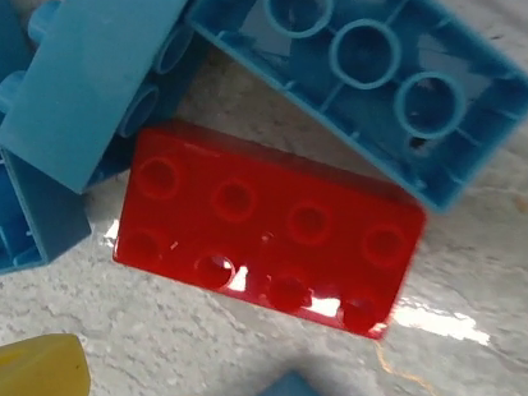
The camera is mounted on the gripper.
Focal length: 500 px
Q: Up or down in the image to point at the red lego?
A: It's up.
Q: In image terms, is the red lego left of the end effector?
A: Yes.
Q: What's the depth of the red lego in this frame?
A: Roughly 10.5 centimetres from the viewpoint.
